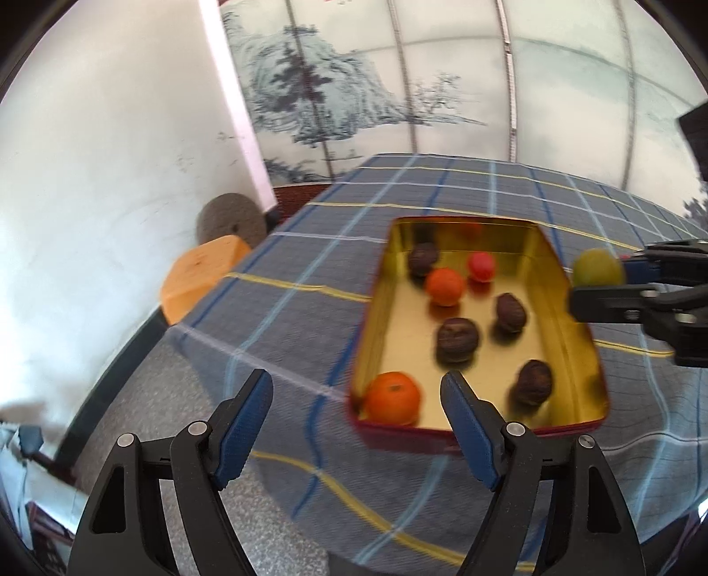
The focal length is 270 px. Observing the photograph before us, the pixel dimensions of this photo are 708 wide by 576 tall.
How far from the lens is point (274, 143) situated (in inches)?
55.29

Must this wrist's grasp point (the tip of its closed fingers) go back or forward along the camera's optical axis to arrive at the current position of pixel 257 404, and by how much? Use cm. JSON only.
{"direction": "back", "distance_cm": 3.6}

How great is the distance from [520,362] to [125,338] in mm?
1634

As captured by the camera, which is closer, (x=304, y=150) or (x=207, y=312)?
(x=207, y=312)

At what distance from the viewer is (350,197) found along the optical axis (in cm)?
49.5

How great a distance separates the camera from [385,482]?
0.189 m

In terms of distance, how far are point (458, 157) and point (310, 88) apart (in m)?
0.975

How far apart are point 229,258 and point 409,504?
77.4cm

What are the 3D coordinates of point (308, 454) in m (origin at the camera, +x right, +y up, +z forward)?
(-0.044, -0.148, 0.228)

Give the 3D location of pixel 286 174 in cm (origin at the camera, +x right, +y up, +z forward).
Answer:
(-43.0, 78.7, 155.1)

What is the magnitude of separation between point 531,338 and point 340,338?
0.591 ft

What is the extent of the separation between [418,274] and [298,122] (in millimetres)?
1405

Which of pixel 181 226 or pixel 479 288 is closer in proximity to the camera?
pixel 479 288

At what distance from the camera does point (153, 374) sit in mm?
1074

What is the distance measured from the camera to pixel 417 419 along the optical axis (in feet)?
0.604

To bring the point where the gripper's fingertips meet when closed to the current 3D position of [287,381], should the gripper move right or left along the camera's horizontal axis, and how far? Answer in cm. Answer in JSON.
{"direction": "left", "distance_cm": 5.9}

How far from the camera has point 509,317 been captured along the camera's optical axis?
20.5 cm

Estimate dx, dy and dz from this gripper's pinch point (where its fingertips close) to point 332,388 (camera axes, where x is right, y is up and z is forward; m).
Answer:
(-0.019, -0.038, 0.086)

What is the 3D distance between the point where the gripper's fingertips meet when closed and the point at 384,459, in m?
0.098

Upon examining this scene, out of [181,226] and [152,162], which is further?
[181,226]

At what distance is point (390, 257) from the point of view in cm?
28.4

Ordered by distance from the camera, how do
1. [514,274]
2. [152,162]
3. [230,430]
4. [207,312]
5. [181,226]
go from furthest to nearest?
[181,226], [152,162], [207,312], [514,274], [230,430]

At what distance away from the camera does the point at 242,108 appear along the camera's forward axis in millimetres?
1269

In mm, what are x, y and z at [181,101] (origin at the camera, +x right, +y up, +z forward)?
(-960, 1099, 970)

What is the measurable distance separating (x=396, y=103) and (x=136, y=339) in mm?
1768

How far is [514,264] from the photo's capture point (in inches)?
11.04

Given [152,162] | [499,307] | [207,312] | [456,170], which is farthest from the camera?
[152,162]
